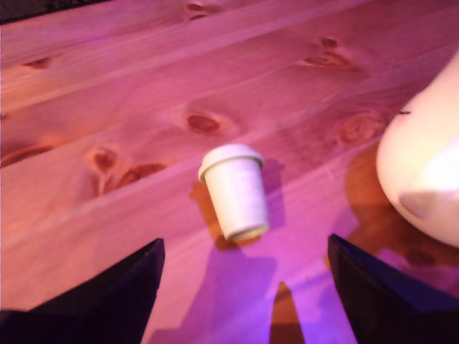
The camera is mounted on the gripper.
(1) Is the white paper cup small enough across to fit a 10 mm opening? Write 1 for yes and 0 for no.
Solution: 0
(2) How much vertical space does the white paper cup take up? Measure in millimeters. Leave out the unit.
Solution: 34
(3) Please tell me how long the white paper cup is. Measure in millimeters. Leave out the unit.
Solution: 48
